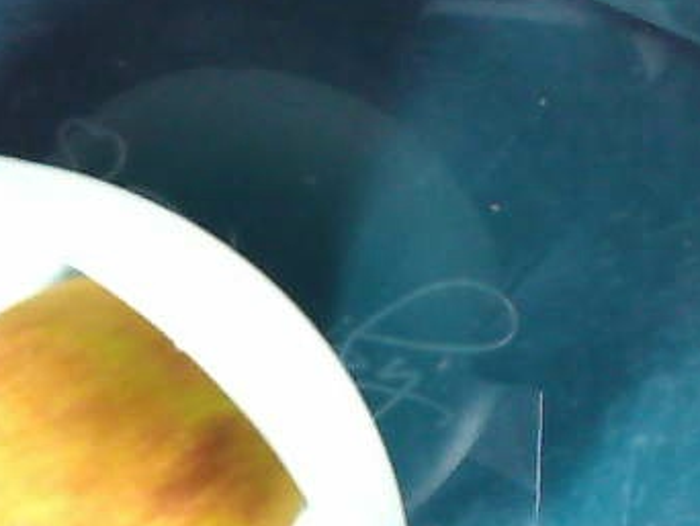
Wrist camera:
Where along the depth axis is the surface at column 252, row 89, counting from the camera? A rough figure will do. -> 151 millimetres
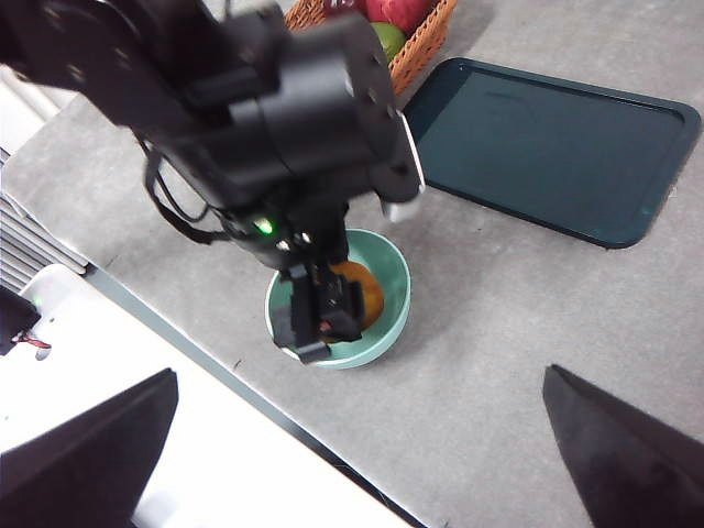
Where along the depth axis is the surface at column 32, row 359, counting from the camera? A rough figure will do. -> 510 millimetres
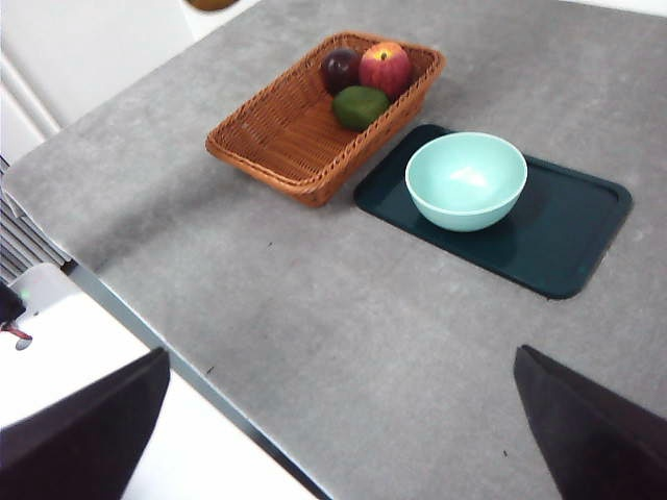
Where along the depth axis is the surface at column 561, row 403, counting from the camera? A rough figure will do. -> 99 millimetres
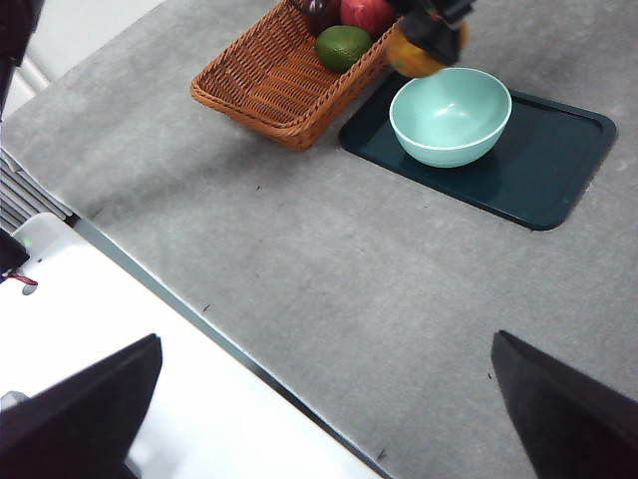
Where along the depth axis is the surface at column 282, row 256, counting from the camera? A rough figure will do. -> 470 millimetres
